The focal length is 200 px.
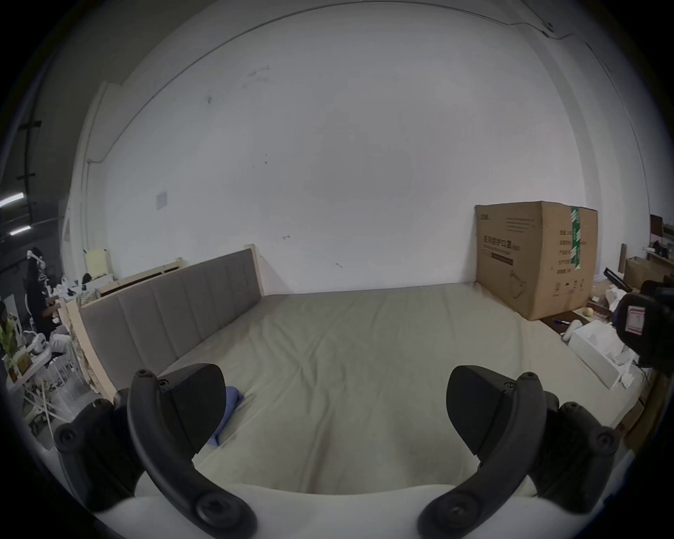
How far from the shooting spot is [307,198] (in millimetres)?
1214

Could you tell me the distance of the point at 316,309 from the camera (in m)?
1.039

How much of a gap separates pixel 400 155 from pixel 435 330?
1.002 m

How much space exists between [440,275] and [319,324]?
0.841 m

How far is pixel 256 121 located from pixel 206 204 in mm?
759

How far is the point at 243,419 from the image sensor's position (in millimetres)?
377

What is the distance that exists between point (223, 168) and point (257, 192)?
40.4 centimetres

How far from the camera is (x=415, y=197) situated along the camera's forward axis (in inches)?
43.53

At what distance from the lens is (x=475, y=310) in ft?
2.504

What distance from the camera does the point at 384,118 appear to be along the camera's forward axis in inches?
39.41

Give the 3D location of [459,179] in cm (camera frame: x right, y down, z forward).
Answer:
(76.5, -57.3, 101.8)

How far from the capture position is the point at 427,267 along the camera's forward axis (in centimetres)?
119.5

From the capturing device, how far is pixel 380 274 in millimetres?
1256

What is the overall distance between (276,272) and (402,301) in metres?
0.868

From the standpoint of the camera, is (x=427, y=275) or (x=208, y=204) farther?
(x=208, y=204)

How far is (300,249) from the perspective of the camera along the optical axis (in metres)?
1.304

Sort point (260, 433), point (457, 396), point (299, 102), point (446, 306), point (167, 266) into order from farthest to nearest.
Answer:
point (167, 266), point (299, 102), point (446, 306), point (260, 433), point (457, 396)

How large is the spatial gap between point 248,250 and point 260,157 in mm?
663

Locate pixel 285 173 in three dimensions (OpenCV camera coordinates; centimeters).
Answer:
(-34.3, -64.3, 119.3)

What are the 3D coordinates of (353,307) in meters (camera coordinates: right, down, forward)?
(0.082, 0.190, 1.014)

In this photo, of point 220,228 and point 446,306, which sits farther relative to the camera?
point 220,228

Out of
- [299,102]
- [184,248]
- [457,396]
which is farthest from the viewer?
[184,248]

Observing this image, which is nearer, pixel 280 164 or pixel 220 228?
pixel 280 164
